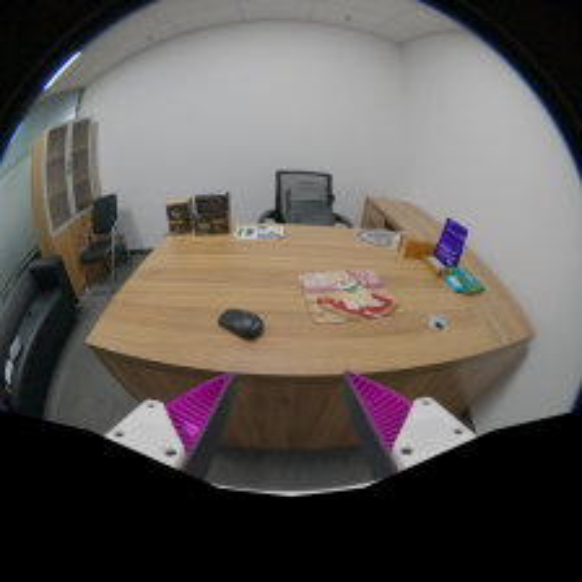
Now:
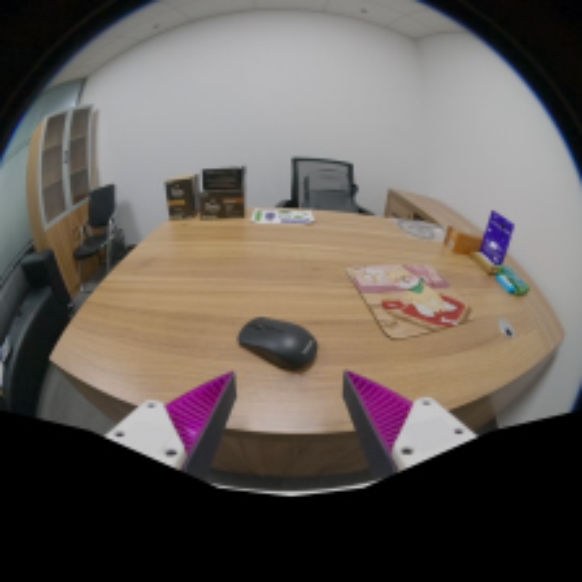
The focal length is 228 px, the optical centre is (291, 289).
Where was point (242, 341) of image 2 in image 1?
[220, 322]
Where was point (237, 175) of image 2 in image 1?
[223, 201]
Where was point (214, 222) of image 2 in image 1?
[205, 237]
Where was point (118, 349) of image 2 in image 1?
[141, 330]
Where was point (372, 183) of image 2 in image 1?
[354, 189]
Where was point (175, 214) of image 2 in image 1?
[174, 230]
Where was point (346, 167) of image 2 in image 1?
[325, 178]
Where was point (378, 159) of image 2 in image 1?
[358, 168]
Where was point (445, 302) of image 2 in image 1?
[374, 299]
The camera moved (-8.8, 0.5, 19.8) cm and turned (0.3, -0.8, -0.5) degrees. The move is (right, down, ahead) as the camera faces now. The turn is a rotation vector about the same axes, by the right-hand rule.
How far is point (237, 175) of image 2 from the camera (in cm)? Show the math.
In image 1: (223, 201)
Lens distortion: too large to triangulate
Depth ~ 61.9 cm
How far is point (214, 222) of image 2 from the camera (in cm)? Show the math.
In image 1: (205, 237)
Lens distortion: too large to triangulate
Depth ~ 67.1 cm
